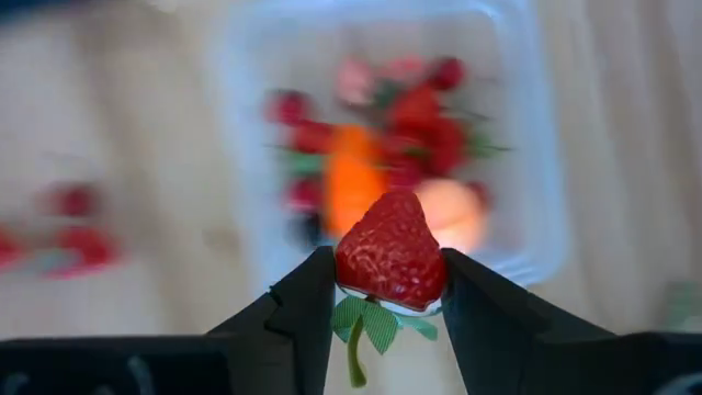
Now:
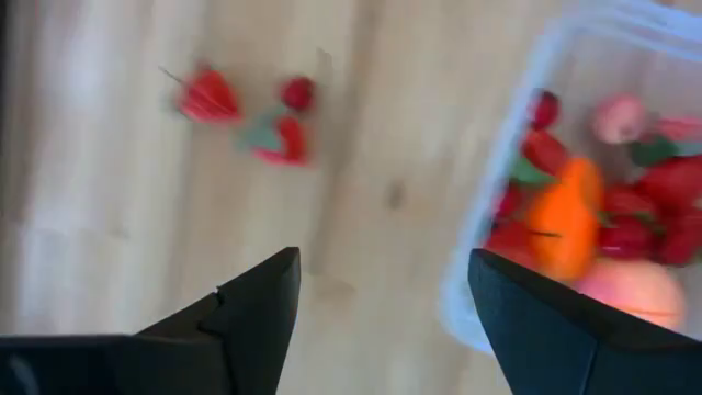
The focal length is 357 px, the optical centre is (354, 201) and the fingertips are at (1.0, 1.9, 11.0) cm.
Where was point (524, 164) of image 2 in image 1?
[301, 156]
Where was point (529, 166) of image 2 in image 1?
[306, 156]
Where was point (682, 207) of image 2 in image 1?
[434, 126]
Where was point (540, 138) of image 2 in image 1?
[300, 129]
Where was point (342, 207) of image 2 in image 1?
[177, 277]
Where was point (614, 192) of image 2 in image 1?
[380, 140]
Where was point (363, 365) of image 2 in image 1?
out of view
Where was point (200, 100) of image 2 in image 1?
out of view
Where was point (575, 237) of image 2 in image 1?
[369, 191]
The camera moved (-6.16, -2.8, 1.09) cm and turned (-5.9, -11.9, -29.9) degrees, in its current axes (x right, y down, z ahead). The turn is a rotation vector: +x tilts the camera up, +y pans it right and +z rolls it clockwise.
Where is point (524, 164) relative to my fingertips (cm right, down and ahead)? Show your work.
Same point in image 1: (301, 156)
Lens distortion: small
Without the rotation = (301, 156) rotated by (5.9, 11.9, 29.9) degrees = (412, 118)
Shift in x = 412 − 524 = -112 px
Pixels from centre = 412 − 354 = 58 px
Depth = (focal length × move right − pixels from centre × move ahead) / shift = (357 × (-6.16) − 58 × 1.09) / (-112) = (-2199.12 − 63.22) / (-112) = -2262.34 / (-112) = 20.2 cm
Right of the camera ≈ 9.8 cm
Down from the camera ≈ -2.1 cm
Offset = (right, down, depth) − fingertips = (9.8, -2.1, 20.2) − (1.0, 1.9, 11.0) = (8.8, -4.0, 9.2) cm
Between the fingers? no
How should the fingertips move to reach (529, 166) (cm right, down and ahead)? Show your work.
Same point in image 1: (306, 156)
Lens distortion: small
Without the rotation = (306, 156) rotated by (5.9, 11.9, 29.9) degrees = (416, 120)
Shift in x = 416 − 529 = -113 px
Pixels from centre = 416 − 354 = 62 px
Depth = (focal length × move right − pixels from centre × move ahead) / shift = (357 × (-6.16) − 62 × 1.09) / (-113) = (-2199.12 − 67.58) / (-113) = -2266.7 / (-113) = 20.1 cm
Right of the camera = (x − centre x) × depth / focal length = (529 − 354) × 20.1 / 357 = 9.9 cm
Down from the camera = (y − centre y) × depth / focal length = (166 − 201) × 20.1 / 357 = -2.0 cm
Offset = (right, down, depth) − fingertips = (9.9, -2.0, 20.1) − (1.0, 1.9, 11.0) = (8.9, -3.9, 9.1) cm
Between the fingers? no
